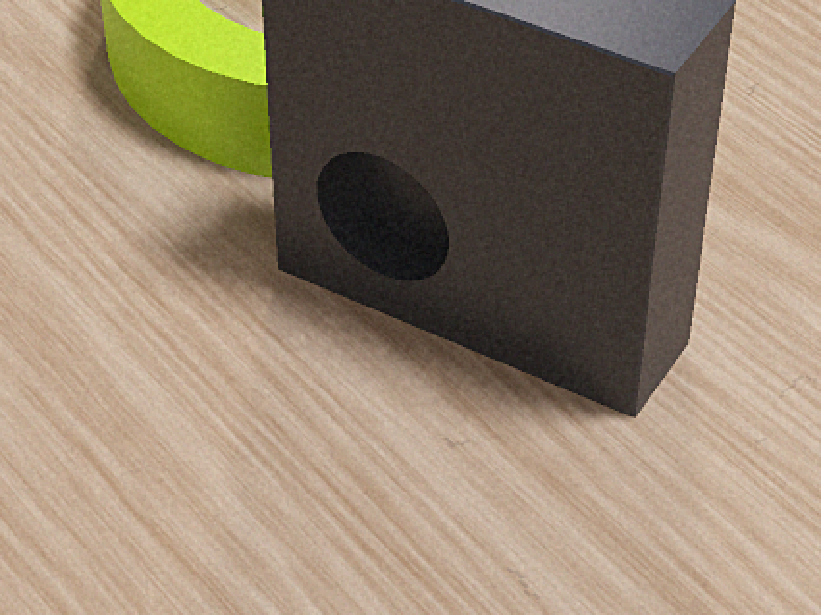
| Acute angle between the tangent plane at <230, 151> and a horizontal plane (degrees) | 90 |
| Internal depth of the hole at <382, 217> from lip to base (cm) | 1 |
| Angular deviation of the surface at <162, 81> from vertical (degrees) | 0 |
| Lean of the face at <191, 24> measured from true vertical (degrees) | 90 |
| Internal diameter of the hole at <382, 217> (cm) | 3 |
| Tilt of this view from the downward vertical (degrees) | 47 |
